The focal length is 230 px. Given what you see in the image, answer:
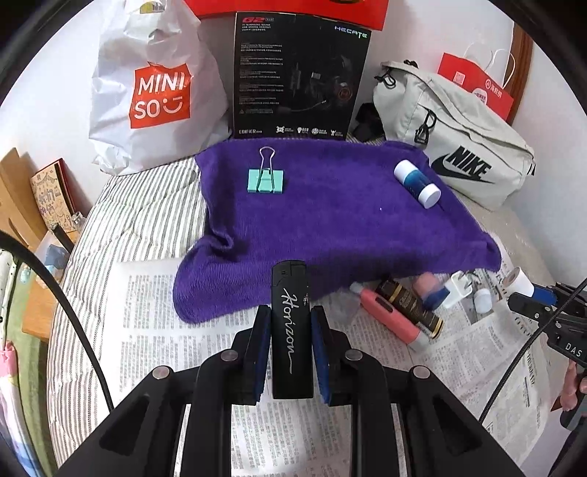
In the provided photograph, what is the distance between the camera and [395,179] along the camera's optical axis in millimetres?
315

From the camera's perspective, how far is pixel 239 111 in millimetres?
311

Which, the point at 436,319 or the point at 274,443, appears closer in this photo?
the point at 274,443

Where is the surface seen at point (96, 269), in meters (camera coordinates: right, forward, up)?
(-0.216, 0.183, -0.017)

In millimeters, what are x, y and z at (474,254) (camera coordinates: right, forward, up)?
(226, 206, 1)

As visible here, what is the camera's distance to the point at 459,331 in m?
0.18

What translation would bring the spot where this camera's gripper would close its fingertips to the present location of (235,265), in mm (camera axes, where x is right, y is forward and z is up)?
(-39, 30, 27)

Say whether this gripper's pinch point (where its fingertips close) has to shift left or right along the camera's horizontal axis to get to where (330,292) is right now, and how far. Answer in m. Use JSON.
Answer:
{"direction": "right", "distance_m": 0.036}

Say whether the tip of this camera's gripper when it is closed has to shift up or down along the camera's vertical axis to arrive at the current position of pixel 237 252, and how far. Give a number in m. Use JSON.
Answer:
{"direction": "up", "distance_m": 0.037}

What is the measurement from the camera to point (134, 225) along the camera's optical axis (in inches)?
8.86

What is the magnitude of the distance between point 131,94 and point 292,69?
23.9 centimetres

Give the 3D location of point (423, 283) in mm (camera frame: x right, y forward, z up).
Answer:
(129, 188, -27)

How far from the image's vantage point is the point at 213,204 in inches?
7.95

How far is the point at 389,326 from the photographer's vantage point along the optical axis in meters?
0.17

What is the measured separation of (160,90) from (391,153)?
0.35m

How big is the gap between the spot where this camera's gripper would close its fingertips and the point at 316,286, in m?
0.06

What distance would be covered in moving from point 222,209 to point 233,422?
19.2 cm

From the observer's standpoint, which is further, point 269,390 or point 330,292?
point 330,292

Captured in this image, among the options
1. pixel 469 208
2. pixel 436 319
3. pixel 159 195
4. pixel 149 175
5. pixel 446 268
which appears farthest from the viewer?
pixel 469 208

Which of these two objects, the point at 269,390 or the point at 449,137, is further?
the point at 449,137

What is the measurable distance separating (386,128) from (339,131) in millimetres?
101

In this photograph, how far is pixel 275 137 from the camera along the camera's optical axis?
0.36 m

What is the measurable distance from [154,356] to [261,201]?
0.19 metres

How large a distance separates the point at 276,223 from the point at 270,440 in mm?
200

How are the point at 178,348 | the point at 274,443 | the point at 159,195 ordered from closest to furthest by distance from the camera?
the point at 274,443, the point at 178,348, the point at 159,195

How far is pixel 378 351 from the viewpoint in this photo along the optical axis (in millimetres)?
166

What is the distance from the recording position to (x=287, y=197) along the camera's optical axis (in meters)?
0.26
